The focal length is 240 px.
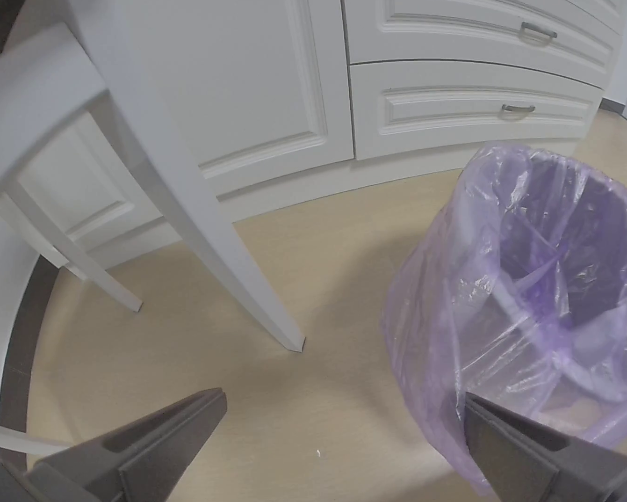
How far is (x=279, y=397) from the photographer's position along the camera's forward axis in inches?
11.93

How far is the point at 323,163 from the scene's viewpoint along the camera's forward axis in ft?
1.528

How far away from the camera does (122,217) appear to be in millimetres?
441

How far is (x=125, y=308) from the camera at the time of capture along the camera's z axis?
1.511ft

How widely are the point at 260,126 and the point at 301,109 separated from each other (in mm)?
74

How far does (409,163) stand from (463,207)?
419 millimetres

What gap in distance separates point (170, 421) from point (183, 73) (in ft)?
1.368

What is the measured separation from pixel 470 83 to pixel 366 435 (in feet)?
2.032

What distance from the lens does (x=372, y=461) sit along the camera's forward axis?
228 millimetres

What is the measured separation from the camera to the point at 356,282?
0.397 m

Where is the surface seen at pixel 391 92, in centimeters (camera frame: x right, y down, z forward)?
(13.0, -28.0, 37.3)

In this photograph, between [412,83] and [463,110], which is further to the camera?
[463,110]

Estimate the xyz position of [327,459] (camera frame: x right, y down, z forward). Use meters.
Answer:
(0.013, 0.262, 0.240)

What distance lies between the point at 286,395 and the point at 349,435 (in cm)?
10.2

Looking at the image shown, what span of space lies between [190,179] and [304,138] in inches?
13.37

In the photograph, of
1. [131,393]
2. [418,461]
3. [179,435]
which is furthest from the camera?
[131,393]

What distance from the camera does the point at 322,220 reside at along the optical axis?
1.645ft

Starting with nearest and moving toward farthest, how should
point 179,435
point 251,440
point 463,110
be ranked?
point 179,435 < point 251,440 < point 463,110

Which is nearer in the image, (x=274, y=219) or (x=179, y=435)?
(x=179, y=435)

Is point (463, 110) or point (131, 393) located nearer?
point (131, 393)

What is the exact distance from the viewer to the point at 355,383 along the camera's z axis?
29.8 cm

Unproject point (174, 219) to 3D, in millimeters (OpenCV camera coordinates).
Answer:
(-83, -20, 136)

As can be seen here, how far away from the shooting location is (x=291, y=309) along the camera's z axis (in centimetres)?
38.8
